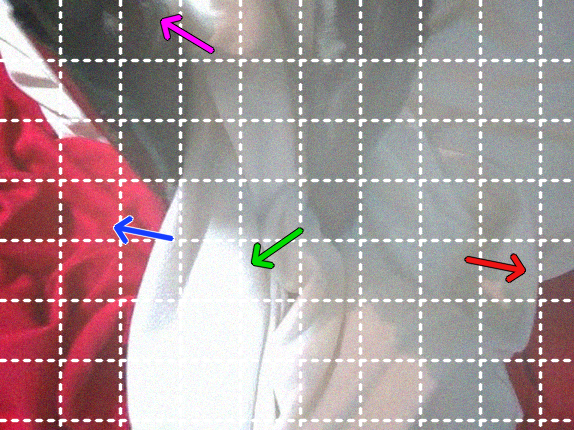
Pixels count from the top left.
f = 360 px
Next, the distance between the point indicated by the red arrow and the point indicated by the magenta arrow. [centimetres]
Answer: 9.3
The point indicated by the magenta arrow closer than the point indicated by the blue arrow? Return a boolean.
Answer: true
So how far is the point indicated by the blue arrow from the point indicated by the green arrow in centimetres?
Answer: 5.3
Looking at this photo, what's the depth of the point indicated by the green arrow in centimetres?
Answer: 7.6
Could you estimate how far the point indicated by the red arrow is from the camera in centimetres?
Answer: 8.6
